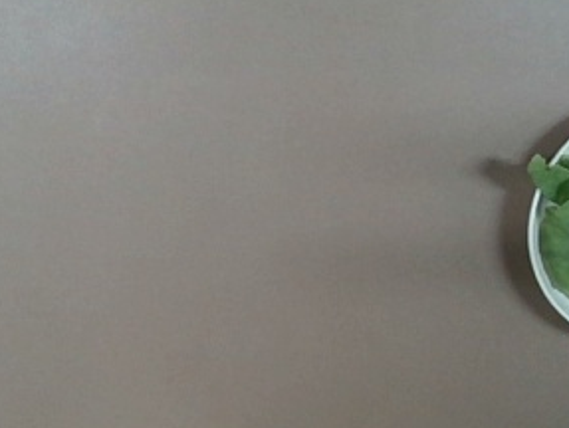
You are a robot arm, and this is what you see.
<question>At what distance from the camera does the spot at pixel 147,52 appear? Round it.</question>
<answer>Around 59 centimetres</answer>
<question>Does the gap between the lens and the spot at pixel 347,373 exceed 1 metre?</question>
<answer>No</answer>
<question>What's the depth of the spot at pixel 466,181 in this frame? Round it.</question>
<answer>Around 63 centimetres</answer>
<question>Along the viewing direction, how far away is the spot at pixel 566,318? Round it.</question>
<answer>Around 64 centimetres</answer>
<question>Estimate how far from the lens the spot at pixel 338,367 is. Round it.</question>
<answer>Around 66 centimetres</answer>
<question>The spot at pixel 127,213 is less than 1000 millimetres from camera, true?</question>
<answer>Yes</answer>
